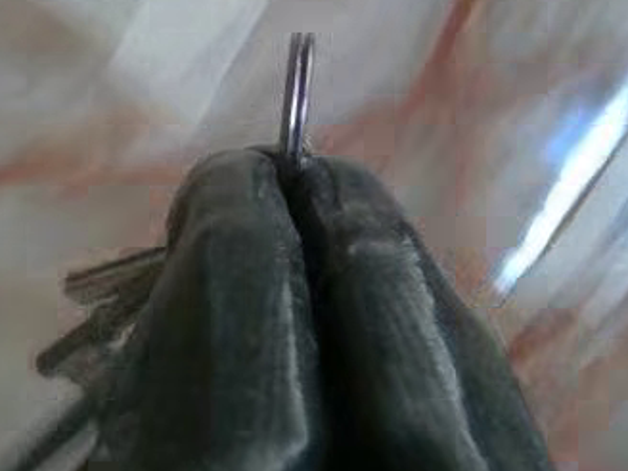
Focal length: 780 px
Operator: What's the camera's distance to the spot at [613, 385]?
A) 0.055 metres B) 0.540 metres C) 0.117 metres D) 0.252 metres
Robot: B
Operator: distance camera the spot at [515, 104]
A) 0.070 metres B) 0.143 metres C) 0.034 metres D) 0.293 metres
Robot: D
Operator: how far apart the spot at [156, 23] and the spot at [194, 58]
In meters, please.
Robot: 0.016 metres.
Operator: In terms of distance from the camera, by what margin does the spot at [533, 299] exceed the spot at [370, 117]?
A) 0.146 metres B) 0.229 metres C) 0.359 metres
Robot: A
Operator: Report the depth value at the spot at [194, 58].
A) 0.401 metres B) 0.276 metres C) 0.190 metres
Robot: C
